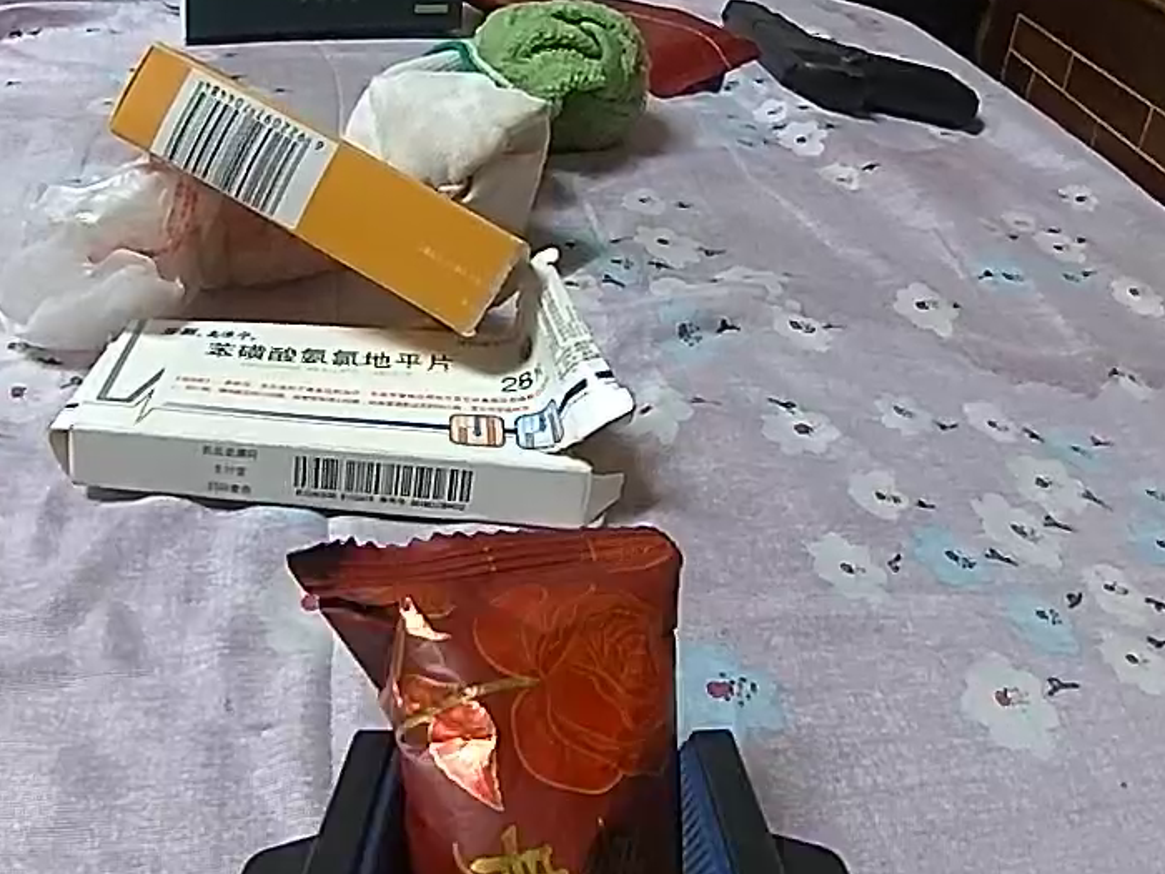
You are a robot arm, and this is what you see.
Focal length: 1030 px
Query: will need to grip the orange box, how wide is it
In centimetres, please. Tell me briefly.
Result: Probably around 2.3 cm.
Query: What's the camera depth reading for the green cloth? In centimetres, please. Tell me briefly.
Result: About 35.7 cm.
